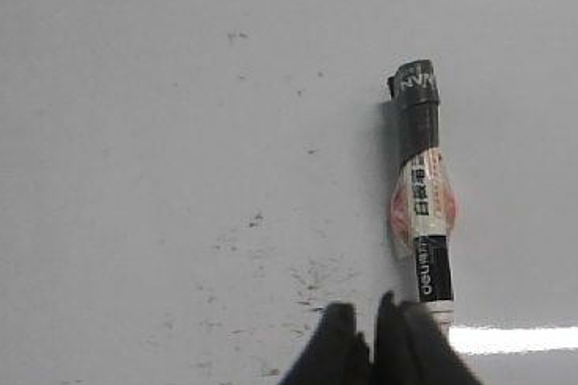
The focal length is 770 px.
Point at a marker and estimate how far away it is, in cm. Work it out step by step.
Position in the image: (421, 209)
Edges: (393, 198), (454, 197)
Size in pixels = √((454 − 393)² + (198 − 197)²) = 61 px
Actual size ≈ 2.7 cm
Depth = focal length × actual size / size in pixels = 770 × 2.7 / 61 = 34.1 cm
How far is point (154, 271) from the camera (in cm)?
34.5
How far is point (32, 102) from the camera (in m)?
0.363
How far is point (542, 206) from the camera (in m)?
0.356
